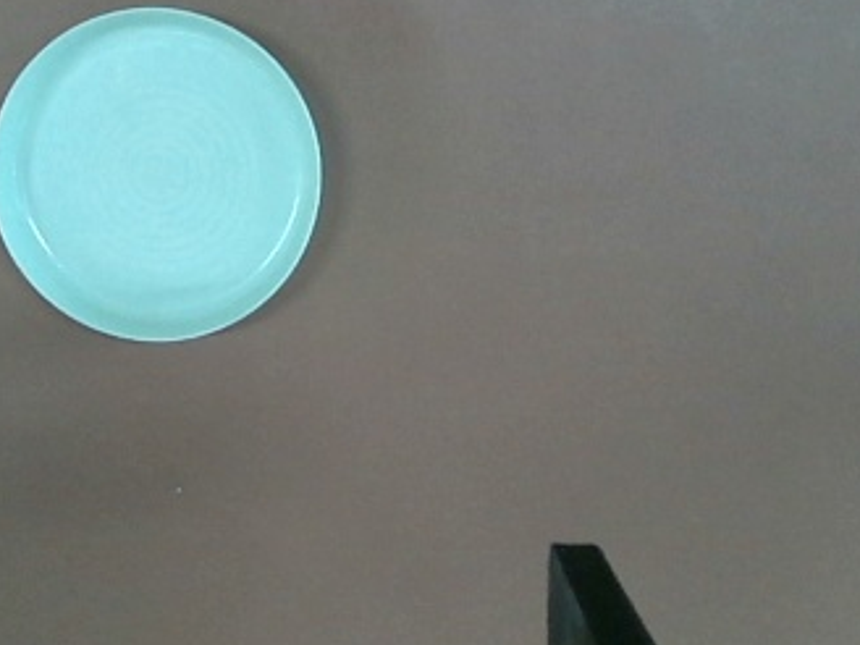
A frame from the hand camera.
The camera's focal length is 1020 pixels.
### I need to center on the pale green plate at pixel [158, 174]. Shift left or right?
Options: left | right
left

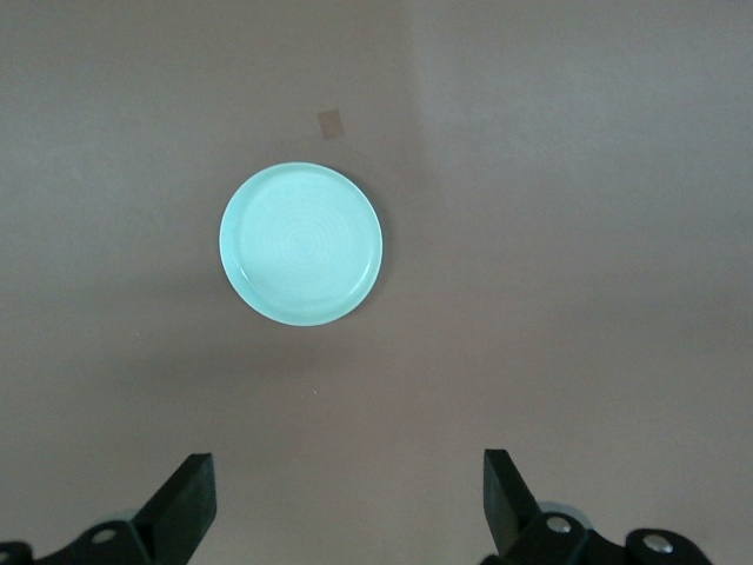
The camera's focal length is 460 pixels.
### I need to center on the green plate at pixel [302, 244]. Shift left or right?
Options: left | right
left

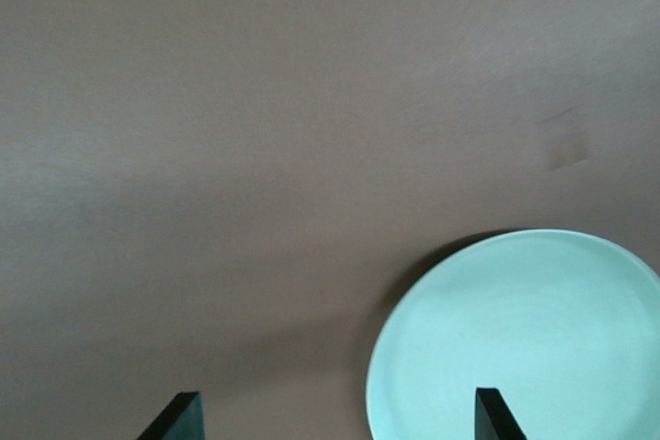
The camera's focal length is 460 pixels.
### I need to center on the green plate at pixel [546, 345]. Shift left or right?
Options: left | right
right

